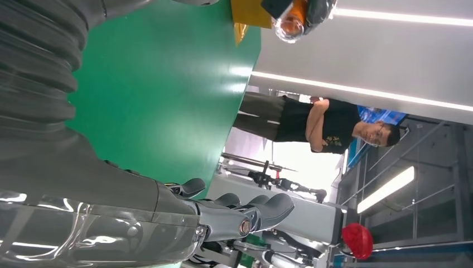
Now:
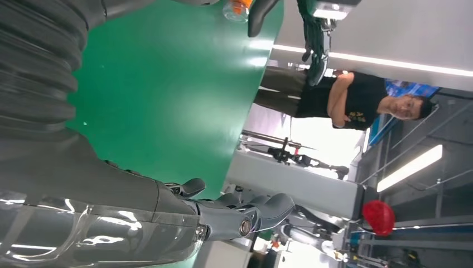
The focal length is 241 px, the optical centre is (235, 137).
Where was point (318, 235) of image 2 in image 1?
[300, 260]
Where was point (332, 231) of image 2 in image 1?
[313, 256]
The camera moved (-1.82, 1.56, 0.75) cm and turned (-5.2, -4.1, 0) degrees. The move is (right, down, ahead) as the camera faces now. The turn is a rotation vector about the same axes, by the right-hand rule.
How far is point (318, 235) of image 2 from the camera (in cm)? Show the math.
Same point in image 1: (300, 260)
Lens distortion: small
Without the rotation = (300, 260) rotated by (5.2, 4.1, 0) degrees = (316, 236)
Disparity in x = 316 - 318 = -2 px, too small to triangulate
Depth ~ 162.5 cm
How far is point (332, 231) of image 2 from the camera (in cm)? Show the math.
Same point in image 1: (313, 256)
Lens distortion: small
Without the rotation = (313, 256) rotated by (5.2, 4.1, 0) degrees = (329, 233)
Disparity in x = 329 - 332 = -3 px, too small to triangulate
Depth ~ 162.4 cm
